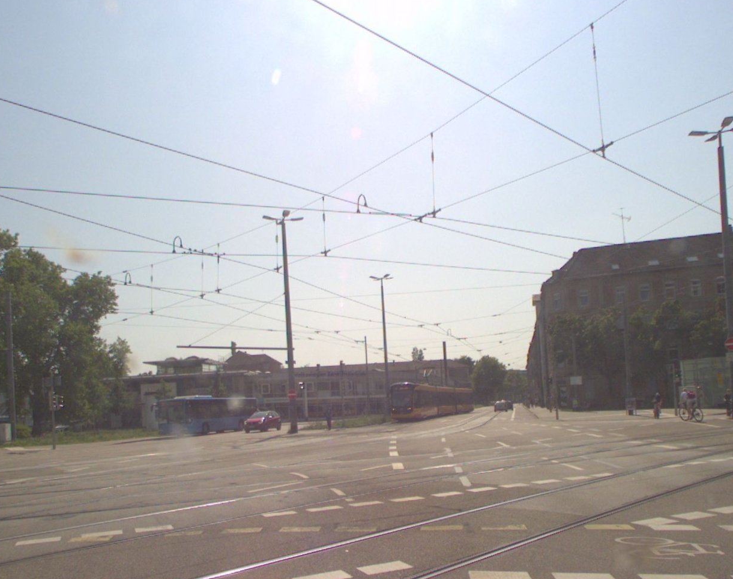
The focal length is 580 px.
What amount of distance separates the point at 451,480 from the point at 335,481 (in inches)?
87.2

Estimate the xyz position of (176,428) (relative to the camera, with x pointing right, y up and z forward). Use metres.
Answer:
(-13.99, -10.01, 40.75)

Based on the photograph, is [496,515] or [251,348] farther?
[251,348]

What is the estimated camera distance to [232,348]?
37.7 meters

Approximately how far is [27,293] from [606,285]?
201 ft

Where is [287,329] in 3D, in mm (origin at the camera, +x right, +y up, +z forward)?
(-5140, -2609, 36862)

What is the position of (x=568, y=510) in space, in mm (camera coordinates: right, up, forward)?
(2564, -2798, 7262)

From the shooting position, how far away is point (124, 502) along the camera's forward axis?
9.45 m

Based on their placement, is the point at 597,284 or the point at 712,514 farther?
the point at 597,284

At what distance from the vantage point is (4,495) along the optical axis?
10.9m

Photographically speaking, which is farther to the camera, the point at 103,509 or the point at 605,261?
the point at 605,261

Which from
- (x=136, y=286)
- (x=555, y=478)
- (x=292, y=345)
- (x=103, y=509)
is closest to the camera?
(x=103, y=509)

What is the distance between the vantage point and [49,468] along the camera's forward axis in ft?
56.8

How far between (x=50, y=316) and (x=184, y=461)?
3858 cm

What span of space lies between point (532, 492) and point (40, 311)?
50.6m

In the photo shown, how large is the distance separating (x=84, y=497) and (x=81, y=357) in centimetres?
4853

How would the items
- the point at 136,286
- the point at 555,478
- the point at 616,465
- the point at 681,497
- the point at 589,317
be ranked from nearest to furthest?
the point at 681,497
the point at 555,478
the point at 616,465
the point at 136,286
the point at 589,317

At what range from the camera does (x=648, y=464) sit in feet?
38.9

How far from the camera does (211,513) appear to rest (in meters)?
7.95

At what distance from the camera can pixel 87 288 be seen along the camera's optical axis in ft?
197

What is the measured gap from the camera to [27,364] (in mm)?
50000

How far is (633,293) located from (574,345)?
13288 mm

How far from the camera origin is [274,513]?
25.0 feet
